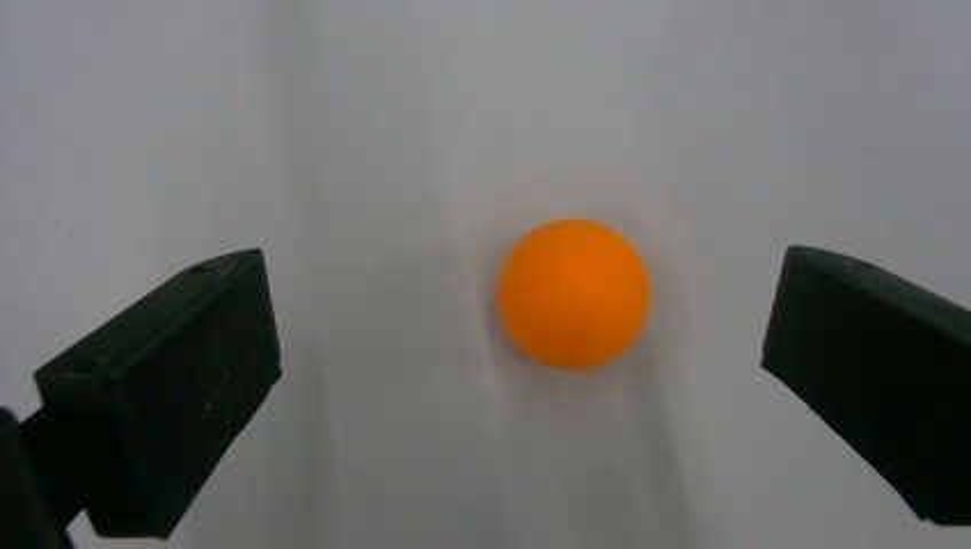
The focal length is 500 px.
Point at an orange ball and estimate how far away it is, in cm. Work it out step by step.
Location: (575, 293)
Edges: (495, 295), (649, 295)
Apparent size = 649 - 495 = 154 px
Real size: about 3.9 cm
Distance from the camera = focal length * real size / apparent size = 500 * 3.9 / 154 = 12.7 cm
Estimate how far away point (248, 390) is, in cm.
8.0
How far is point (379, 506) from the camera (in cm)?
14.7
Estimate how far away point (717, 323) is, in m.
0.15
